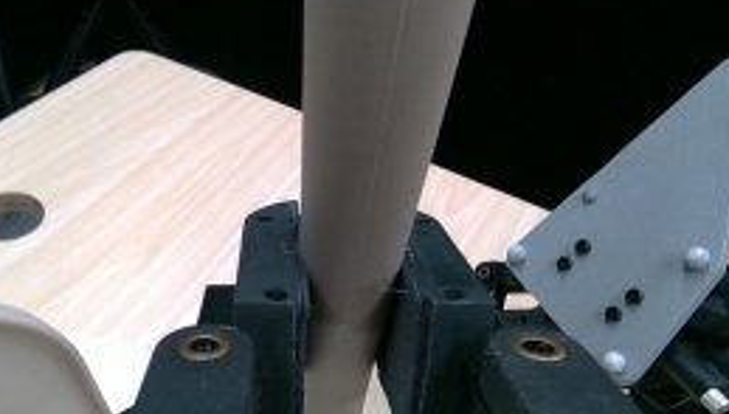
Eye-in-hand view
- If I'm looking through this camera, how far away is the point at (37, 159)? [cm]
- approximately 44.3 centimetres
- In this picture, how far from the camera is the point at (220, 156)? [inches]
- approximately 19.3 inches
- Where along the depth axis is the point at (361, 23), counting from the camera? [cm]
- approximately 6.4 centimetres
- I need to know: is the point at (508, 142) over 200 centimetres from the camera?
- no
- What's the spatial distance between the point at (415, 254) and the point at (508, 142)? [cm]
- approximately 125.3 centimetres
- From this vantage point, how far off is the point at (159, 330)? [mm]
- approximately 350 millimetres
